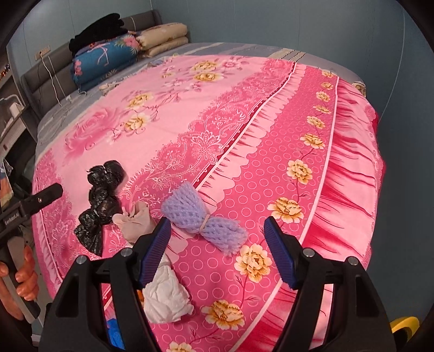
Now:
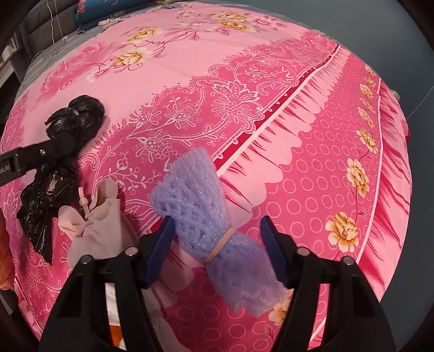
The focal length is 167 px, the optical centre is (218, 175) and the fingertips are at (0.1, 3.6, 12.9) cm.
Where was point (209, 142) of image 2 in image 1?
[191, 174]
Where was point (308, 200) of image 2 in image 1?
[253, 194]
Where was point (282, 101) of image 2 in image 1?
[236, 137]
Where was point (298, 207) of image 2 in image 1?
[246, 199]
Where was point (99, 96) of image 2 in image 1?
[121, 155]
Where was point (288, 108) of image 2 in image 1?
[240, 141]
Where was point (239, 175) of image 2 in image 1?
[208, 188]
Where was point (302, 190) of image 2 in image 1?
[248, 189]
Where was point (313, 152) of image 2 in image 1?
[257, 164]
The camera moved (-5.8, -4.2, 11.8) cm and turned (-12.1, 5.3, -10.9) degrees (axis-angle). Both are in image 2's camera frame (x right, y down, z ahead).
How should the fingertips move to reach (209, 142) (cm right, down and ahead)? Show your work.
Same point in image 1: (191, 174)
Lens distortion: small
With the camera's turn undone = (191, 174) rotated by (12.1, -5.3, 10.9) degrees = (178, 131)
Parallax in x = 178 - 209 = -31 px
Pixels from centre = 178 - 218 = -40 px
Depth = (focal length * move right - pixels from centre * move ahead) / parallax = (167 * (-5.8) - (-40) * 11.8) / (-31) = (-968.6 - (-472)) / (-31) = -496.6 / (-31) = 16.0 cm
Right of the camera = (x - centre x) * depth / focal length = (209 - 218) * 16.0 / 167 = -0.9 cm
Down from the camera = (y - centre y) * depth / focal length = (142 - 175) * 16.0 / 167 = -3.2 cm
Offset = (right, down, depth) - fingertips = (-0.9, -3.2, 16.0) - (0.1, 3.6, 12.9) = (-1.0, -6.8, 3.1) cm
Between the fingers? no
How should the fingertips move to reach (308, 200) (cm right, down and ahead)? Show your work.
Same point in image 1: (253, 194)
Lens distortion: too large to triangulate
Depth by eye ≈ 14.3 cm
Right of the camera ≈ 8.7 cm
Down from the camera ≈ 2.4 cm
Offset = (right, down, depth) - fingertips = (8.7, 2.4, 14.3) - (0.1, 3.6, 12.9) = (8.6, -1.2, 1.4) cm
Between the fingers? no
